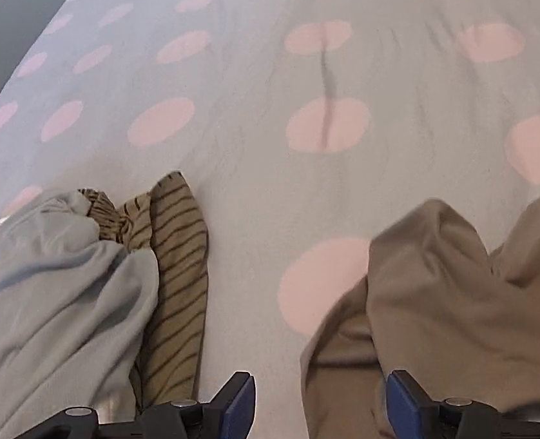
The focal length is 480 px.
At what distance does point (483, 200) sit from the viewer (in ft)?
0.97

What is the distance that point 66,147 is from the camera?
50.8 cm

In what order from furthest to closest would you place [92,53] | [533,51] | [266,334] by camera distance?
[92,53] > [533,51] > [266,334]

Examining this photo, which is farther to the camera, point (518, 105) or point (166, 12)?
point (166, 12)

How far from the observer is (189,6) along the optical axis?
2.130 feet

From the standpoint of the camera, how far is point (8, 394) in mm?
229

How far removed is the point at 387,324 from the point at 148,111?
357mm

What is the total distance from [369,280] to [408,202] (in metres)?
0.07

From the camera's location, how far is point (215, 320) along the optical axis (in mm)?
303

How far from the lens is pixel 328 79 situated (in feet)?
1.40

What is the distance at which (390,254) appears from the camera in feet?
0.87

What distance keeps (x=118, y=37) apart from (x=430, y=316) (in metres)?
0.63

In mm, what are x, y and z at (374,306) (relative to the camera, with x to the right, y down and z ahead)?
(55, 46, 246)

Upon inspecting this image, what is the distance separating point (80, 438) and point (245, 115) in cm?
37.3

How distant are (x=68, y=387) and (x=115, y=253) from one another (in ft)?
0.35

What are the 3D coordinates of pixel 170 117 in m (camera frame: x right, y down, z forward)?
(-0.100, -0.102, 0.467)

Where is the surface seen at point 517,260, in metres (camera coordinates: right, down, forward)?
(0.136, 0.021, 0.240)

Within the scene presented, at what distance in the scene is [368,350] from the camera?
24.9cm

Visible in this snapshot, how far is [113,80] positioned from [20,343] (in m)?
0.40

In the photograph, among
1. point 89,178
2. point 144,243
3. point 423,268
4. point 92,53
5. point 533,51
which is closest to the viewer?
point 423,268

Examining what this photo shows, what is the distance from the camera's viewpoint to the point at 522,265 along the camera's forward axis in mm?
238

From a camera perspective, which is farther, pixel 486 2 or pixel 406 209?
pixel 486 2

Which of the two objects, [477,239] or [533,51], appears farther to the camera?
[533,51]
